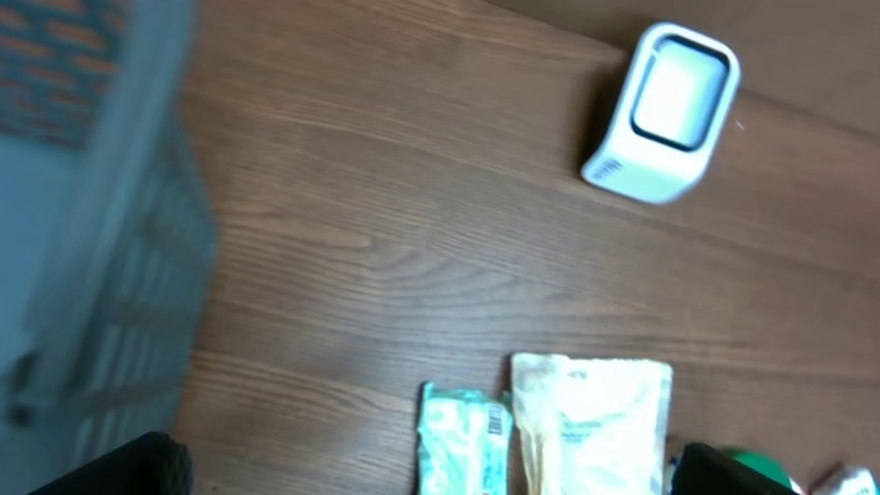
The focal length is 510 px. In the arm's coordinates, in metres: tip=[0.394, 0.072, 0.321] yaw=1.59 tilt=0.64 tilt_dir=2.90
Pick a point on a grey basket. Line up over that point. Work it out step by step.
Grey basket: at (71, 230)
Where the gripper would land: (348, 390)
Offset right in the image ≈ -0.087 m
Offset up in the image ≈ 0.053 m
Image right, in the arm's axes = (cos(yaw), sin(yaw)) = (cos(1.59), sin(1.59)) = (-0.019, 1.000)
Image up, in the arm's axes = (-sin(yaw), cos(yaw)) = (-1.000, -0.019)
Move = offset right × image right + offset up × image up = -0.087 × (-0.019, 1.000) + 0.053 × (-1.000, -0.019) = (-0.051, -0.088) m
New position = tip + move = (0.394, 0.072) + (-0.051, -0.088) = (0.343, -0.016) m
Distance to move = √((-0.051)² + (-0.088)²) = 0.102 m
Lined up before the move (within 0.02 m)? 0.102 ≥ 0.02, so no
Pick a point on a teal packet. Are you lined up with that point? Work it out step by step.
Teal packet: at (465, 421)
Where the gripper would land: (348, 390)
Offset right in the image ≈ 0.092 m
Offset up in the image ≈ -0.024 m
Image right, in the arm's axes = (cos(yaw), sin(yaw)) = (cos(1.59), sin(1.59)) = (-0.019, 1.000)
Image up, in the arm's axes = (-sin(yaw), cos(yaw)) = (-1.000, -0.019)
Move = offset right × image right + offset up × image up = 0.092 × (-0.019, 1.000) + (-0.024) × (-1.000, -0.019) = (0.022, 0.092) m
New position = tip + move = (0.394, 0.072) + (0.022, 0.092) = (0.416, 0.164) m
Distance to move = √(0.022² + 0.092²) = 0.095 m
Lined up (within 0.02 m)? 0.095 ≥ 0.02, so no
